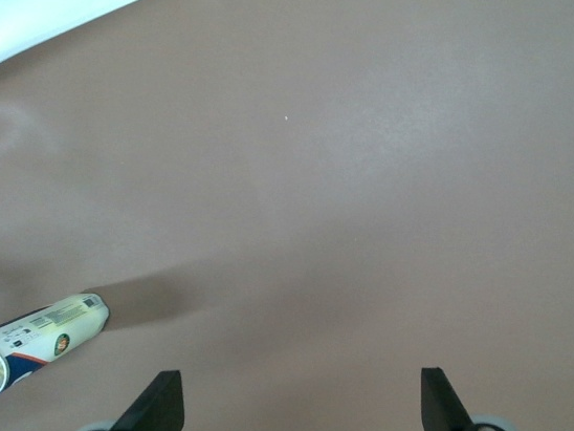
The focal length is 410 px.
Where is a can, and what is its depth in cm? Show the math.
Position in the image: (43, 331)
Edge pixels: (26, 315), (54, 359)
Apparent span = √((54 − 26)² + (359 − 315)²) = 52 px
Actual span ≈ 6.8 cm
Distance from the camera = focal length × actual span / apparent span = 410 × 6.8 / 52 = 53.6 cm
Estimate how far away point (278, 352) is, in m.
0.651
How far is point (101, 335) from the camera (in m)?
0.660
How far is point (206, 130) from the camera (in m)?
0.612
